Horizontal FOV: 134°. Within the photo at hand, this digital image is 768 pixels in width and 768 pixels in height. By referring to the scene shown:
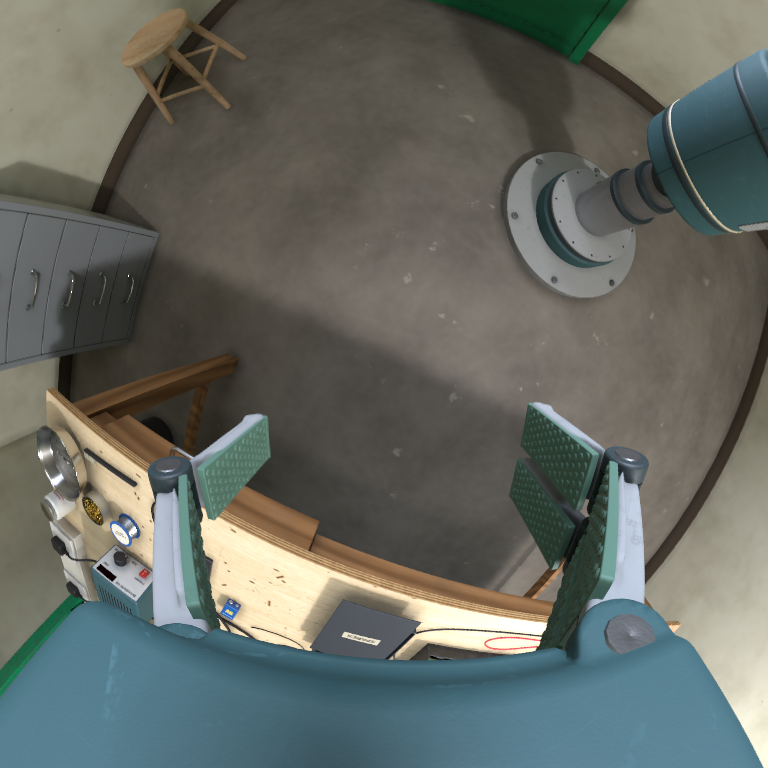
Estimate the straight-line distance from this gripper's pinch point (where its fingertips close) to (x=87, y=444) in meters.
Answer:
0.570

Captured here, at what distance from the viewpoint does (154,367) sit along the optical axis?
1159mm

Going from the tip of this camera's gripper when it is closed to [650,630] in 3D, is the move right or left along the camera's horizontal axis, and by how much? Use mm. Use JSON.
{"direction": "right", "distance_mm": 39}

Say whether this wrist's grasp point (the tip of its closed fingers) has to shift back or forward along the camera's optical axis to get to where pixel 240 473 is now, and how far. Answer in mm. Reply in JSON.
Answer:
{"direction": "back", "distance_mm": 28}

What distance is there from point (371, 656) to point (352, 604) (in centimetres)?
15.7

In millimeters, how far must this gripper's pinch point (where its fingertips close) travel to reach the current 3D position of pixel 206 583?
115

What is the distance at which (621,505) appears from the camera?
71 millimetres

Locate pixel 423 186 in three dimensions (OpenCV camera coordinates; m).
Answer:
(0.135, -0.673, 0.971)

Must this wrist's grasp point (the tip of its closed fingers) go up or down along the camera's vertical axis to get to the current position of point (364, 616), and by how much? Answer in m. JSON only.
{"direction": "down", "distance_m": 0.302}

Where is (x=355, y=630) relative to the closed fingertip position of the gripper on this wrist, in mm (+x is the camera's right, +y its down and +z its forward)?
(-49, 343, 232)

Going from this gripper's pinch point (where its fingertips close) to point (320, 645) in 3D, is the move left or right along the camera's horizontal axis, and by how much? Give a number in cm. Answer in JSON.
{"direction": "left", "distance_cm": 11.2}

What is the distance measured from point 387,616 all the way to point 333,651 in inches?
6.01

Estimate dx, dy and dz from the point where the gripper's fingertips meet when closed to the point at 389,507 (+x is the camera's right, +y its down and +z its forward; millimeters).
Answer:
(17, 453, 1063)

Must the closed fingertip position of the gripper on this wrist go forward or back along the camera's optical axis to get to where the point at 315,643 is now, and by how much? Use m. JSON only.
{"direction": "forward", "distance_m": 0.248}

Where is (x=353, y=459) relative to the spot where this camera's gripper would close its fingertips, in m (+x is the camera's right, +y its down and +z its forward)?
(-0.119, 0.245, 1.024)

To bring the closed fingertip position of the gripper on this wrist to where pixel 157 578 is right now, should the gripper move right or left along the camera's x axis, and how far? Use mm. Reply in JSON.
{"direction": "left", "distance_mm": 67}

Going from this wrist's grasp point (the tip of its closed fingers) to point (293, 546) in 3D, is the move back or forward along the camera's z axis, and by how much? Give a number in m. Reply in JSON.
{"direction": "forward", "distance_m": 0.250}

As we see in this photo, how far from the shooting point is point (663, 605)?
1.016 meters

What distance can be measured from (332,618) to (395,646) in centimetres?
12.1

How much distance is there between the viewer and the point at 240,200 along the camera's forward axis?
1002 millimetres
